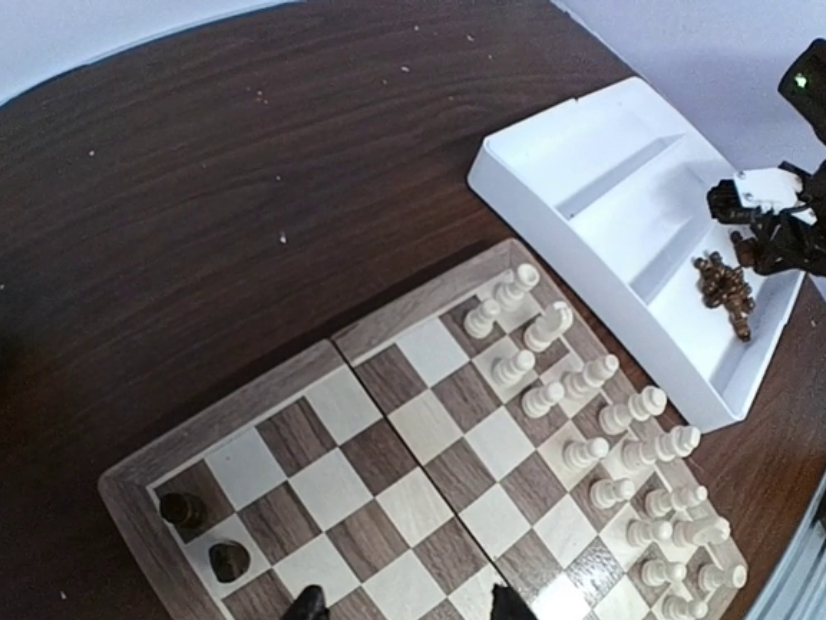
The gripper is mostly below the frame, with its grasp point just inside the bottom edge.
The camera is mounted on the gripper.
Tell me the distance from the viewpoint to the dark brown chessmen @ column 228, row 559.
The dark brown chessmen @ column 228, row 559 sits about 19.5 cm away.
TCP to the white tray @ column 601, row 178, side/vertical/depth components?
Approximately 16.8 cm to the right, 7.3 cm up and 35.3 cm forward.
gripper pushed 5 cm where it points... still short of the board @ column 374, row 474? (yes/no)
Yes
What's the camera's distance to the chessman @ column 726, row 287?
Looks like 35.7 cm.
Is the chessman @ column 726, row 287 sitting left or right of the fingertips?
Right, as far as I can tell.
The gripper needs to line up with the dark brown chessmen @ column 228, row 559; what side-to-side move does that take?
About 8.2 cm to the left.
lateral offset of the board @ column 374, row 474 from the gripper fingers?
From here, 1.7 cm to the left.
